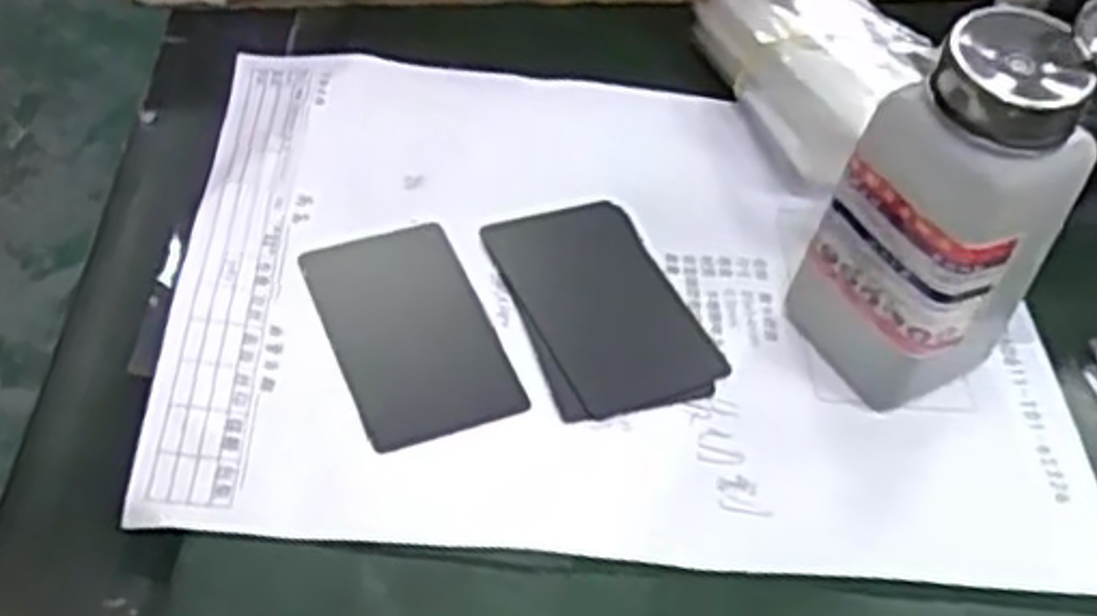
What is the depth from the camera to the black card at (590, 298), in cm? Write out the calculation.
Edges: (560, 209), (652, 409)
Actual span across the line of sight ~ 7.7 cm
Span in pixels = sqrt((652 - 560)**2 + (409 - 209)**2) = 220 px
Focal length ~ 1250 px
Depth = focal length * actual span / span in pixels = 1250 * 7.7 / 220 = 43.8 cm
